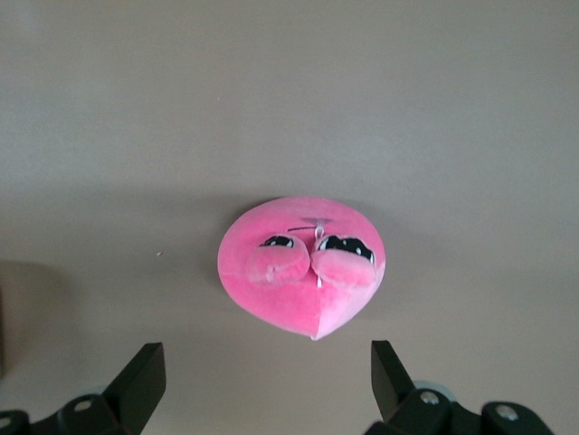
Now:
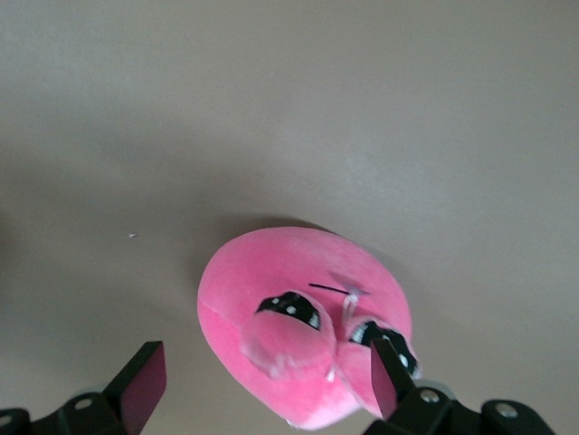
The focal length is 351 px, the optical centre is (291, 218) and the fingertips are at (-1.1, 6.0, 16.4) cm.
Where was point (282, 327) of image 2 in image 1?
[266, 251]
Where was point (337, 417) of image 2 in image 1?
[339, 313]
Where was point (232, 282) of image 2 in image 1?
[235, 249]
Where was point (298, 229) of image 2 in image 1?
[274, 200]
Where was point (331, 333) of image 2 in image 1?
[304, 248]
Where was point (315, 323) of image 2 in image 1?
[290, 245]
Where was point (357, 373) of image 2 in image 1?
[327, 266]
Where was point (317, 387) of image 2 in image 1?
[314, 295]
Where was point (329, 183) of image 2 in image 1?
[290, 162]
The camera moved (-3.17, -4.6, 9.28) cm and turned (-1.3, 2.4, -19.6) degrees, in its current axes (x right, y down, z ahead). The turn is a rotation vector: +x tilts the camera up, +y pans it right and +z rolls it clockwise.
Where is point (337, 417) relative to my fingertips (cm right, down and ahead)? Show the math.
Match in image 1: (339, 313)
Lens distortion: small
With the camera's turn undone = (339, 313) rotated by (1.3, -2.4, 19.6) degrees = (291, 312)
Parallax in y = 312 - 417 = -105 px
Pixels from centre = 312 - 218 = 94 px
Depth = (focal length · move down - pixels from centre · move ahead) / parallax = (351 · (-4.6) - 94 · 9.28) / (-105) = (-1614.6 - 872.32) / (-105) = -2486.92 / (-105) = 23.7 cm
Right of the camera = (x - centre x) · depth / focal length = (337 - 291) · 23.7 / 351 = 3.1 cm
Down from the camera = (y - centre y) · depth / focal length = (417 - 218) · 23.7 / 351 = 13.4 cm
From the fingertips = (right, down, depth) - fingertips = (3.1, 13.4, 23.7) - (-1.1, 6.0, 16.4) = (4.2, 7.4, 7.3) cm
Is that point where the fingertips would close? no
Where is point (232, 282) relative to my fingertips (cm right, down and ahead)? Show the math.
Match in image 1: (235, 249)
Lens distortion: small
With the camera's turn undone = (235, 249) rotated by (1.3, -2.4, 19.6) degrees = (214, 218)
Parallax in y = 218 - 282 = -64 px
Pixels from centre = 218 - 218 = 0 px
Depth = (focal length · move down - pixels from centre · move ahead) / parallax = (351 · (-4.6) - 0 · 9.28) / (-64) = (-1614.6 - 0) / (-64) = -1614.6 / (-64) = 25.2 cm
Right of the camera = (x - centre x) · depth / focal length = (232 - 291) · 25.2 / 351 = -4.2 cm
Down from the camera = (y - centre y) · depth / focal length = (282 - 218) · 25.2 / 351 = 4.6 cm
From the fingertips = (right, down, depth) - fingertips = (-4.2, 4.6, 25.2) - (-1.1, 6.0, 16.4) = (-3.1, -1.4, 8.8) cm
Is that point where the fingertips would close? no
